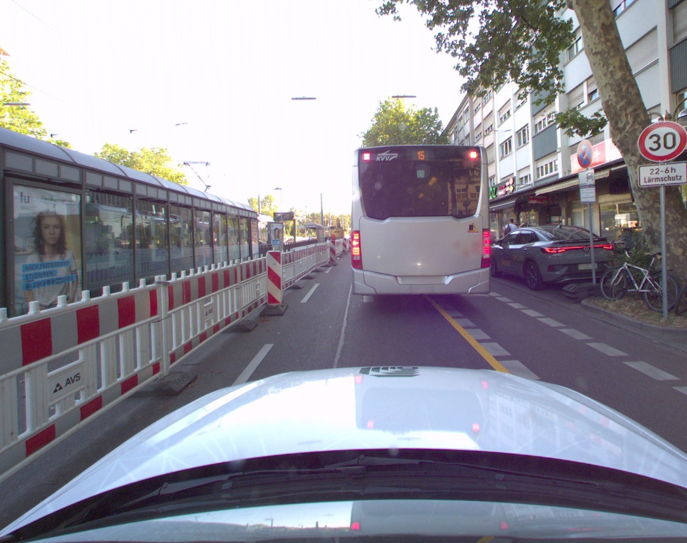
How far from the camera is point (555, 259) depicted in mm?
7827

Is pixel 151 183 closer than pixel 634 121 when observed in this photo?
No

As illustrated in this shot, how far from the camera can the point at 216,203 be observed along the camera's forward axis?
12.2m

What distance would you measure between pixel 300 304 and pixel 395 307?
232 centimetres

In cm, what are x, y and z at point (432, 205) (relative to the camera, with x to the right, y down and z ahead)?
(160, -117, 616)

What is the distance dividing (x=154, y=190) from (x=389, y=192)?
5.58 meters

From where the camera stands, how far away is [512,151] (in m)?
25.2

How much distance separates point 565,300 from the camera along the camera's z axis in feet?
23.7

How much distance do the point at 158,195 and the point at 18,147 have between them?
333cm

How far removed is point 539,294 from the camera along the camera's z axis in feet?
26.5

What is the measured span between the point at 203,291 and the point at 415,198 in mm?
3637

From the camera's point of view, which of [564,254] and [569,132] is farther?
[564,254]

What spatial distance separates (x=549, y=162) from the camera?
19.2m

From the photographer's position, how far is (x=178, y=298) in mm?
4220

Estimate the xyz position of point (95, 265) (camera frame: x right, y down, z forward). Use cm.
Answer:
(-186, -6, 300)

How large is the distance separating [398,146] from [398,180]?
612mm

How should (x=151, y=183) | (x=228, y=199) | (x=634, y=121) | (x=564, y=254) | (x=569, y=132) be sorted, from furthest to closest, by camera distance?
1. (x=228, y=199)
2. (x=151, y=183)
3. (x=564, y=254)
4. (x=569, y=132)
5. (x=634, y=121)

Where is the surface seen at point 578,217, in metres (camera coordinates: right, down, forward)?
(12.23, -2.72, 17.23)

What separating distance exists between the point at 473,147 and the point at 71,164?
6.61 meters

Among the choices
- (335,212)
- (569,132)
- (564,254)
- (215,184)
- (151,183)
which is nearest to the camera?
(569,132)

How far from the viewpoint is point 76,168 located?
619 cm

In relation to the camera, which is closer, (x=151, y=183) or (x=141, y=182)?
(x=141, y=182)

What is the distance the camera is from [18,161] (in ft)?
16.9
